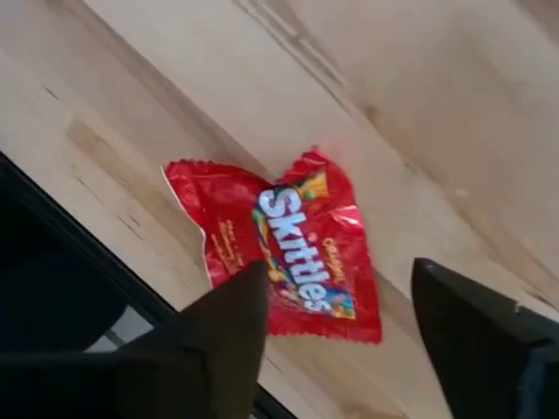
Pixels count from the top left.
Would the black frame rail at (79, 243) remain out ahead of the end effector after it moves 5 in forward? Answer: no
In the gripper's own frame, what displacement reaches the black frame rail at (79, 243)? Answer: 5.0 in to the left, then 1.1 in down, then 3.0 in forward
